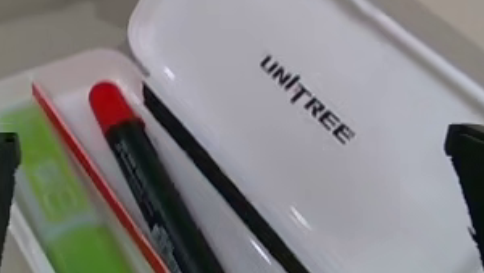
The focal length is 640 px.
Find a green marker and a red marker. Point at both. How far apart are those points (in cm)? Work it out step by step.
Green marker: at (84, 252), depth ≈ 24.9 cm
Red marker: at (178, 236), depth ≈ 25.4 cm
Gap in the image plane ≈ 3.7 cm
Depth gap = 25.4 - 24.9 = 0.5 cm
Distance = √(gap in the image plane² + depth gap²) = √(3.7² + 0.5²) = 3.7 cm
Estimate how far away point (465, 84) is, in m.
0.218
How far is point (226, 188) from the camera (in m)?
0.281
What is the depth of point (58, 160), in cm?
28.3
